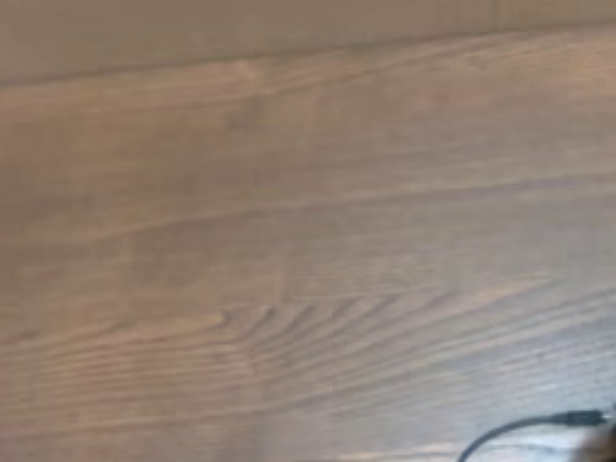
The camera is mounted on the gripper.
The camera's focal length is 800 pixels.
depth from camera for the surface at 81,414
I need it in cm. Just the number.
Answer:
62.1
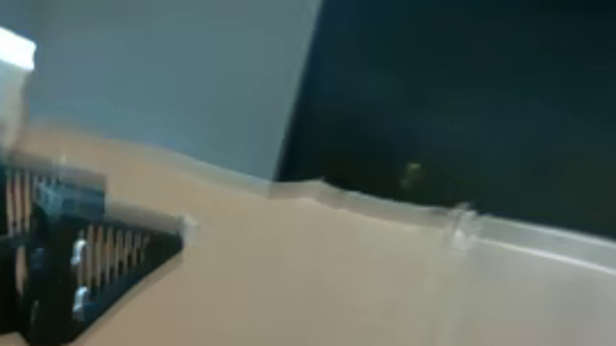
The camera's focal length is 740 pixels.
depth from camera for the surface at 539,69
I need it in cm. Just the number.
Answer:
258.2
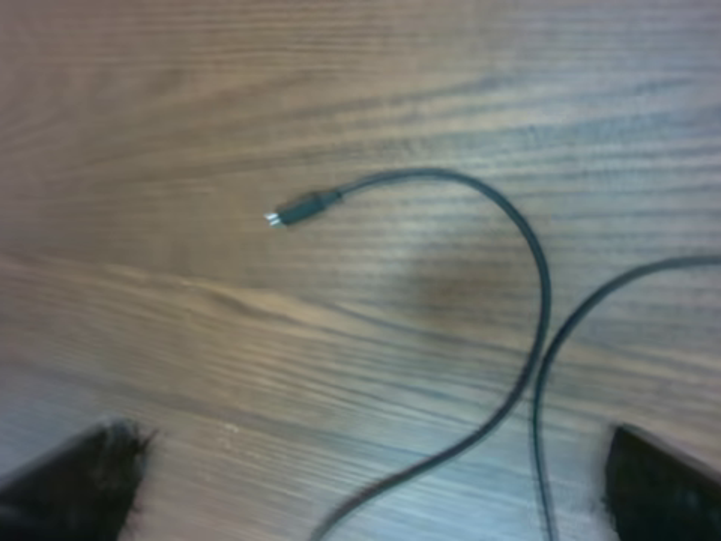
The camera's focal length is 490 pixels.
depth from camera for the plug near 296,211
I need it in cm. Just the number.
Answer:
26.6
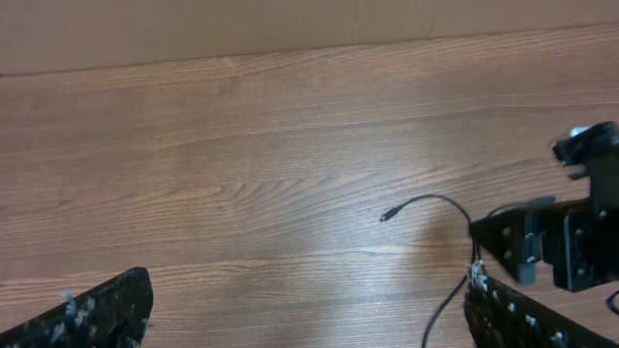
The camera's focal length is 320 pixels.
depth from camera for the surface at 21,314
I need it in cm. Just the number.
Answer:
49.3
